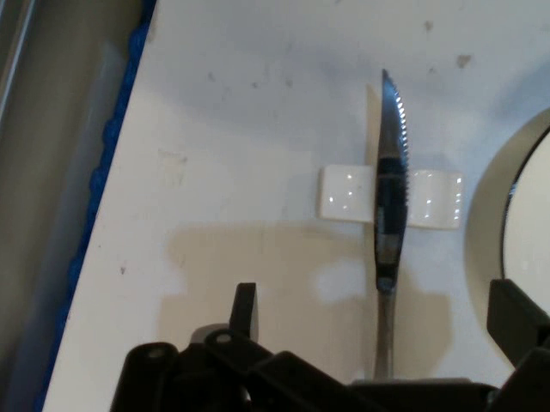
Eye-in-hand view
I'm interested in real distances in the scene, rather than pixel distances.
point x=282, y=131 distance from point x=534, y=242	148 millimeters
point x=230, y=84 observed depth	316 millimeters
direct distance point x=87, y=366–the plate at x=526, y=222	266 millimeters
